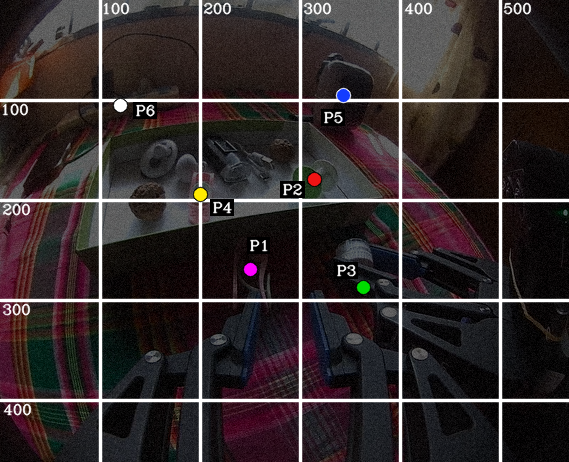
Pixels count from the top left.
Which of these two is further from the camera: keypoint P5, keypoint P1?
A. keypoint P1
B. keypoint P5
B
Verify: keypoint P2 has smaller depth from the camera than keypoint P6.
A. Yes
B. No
A
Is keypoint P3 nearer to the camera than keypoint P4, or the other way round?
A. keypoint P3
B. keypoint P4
A
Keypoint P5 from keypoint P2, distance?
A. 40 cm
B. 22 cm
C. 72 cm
B
